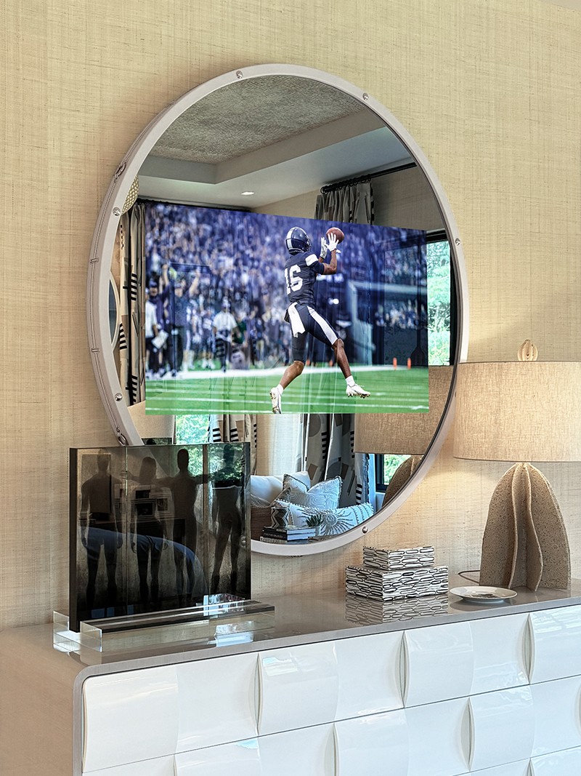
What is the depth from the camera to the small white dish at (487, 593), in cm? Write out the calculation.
Edge pixels: (450, 593), (517, 593)
Actual size parallel to the image plane ≈ 13.3 cm
Size in pixels = 517 - 450 = 67 px
Focal length ≈ 910 px
Depth = focal length * actual size / size in pixels = 910 * 13.3 / 67 = 180.6 cm
